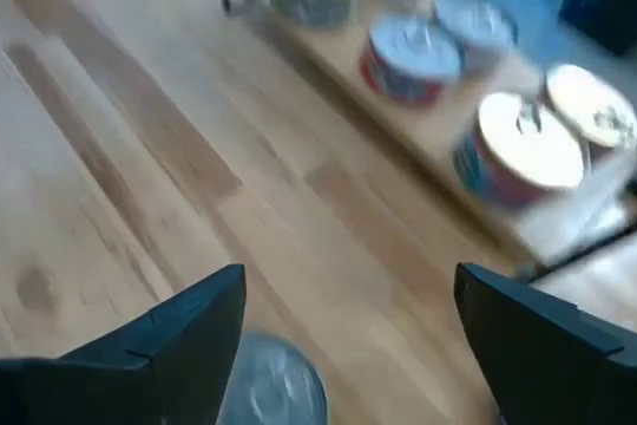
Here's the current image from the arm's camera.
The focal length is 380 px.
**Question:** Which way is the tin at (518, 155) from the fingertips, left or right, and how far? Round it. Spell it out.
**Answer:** Twelve centimetres right

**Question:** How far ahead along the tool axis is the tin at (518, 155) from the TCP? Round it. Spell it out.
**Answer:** Sixteen centimetres

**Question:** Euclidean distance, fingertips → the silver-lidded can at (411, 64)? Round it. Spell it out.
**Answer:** Twenty-five centimetres

